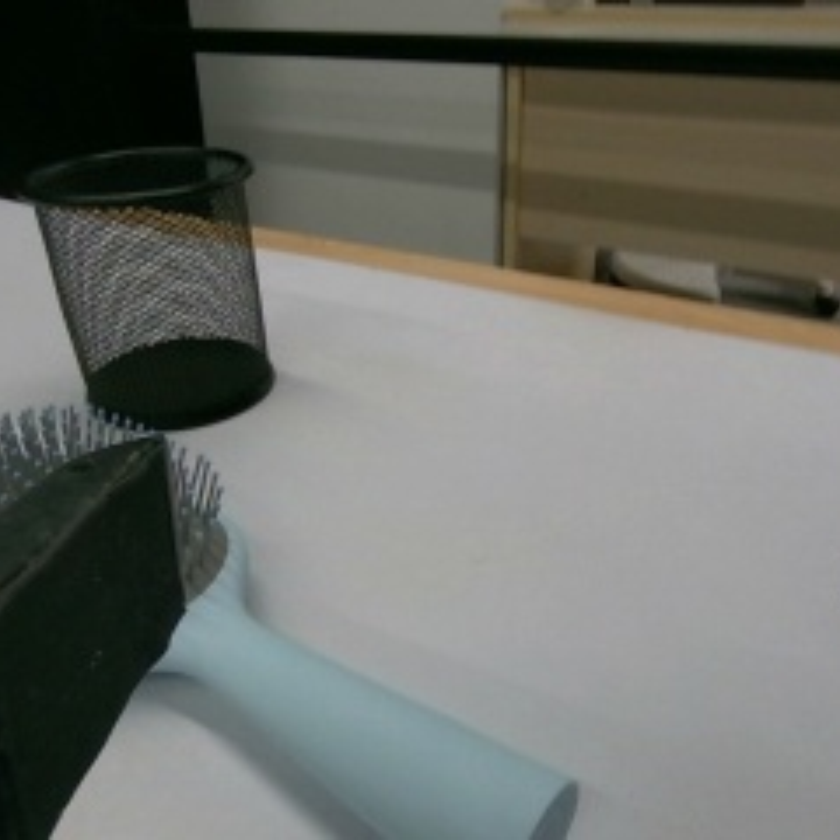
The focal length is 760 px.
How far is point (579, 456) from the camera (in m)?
0.298
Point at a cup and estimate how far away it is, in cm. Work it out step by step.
Location: (138, 208)
Edge pixels: (62, 298), (257, 278)
Size in pixels = √((257 - 62)² + (298 - 278)²) = 196 px
Physical size ≈ 7.5 cm
Depth = focal length · physical size / size in pixels = 760 · 7.5 / 196 = 29.1 cm
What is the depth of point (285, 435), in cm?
31.4
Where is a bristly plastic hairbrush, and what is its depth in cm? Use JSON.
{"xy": [432, 782], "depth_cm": 15.7}
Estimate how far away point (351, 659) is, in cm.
20.9
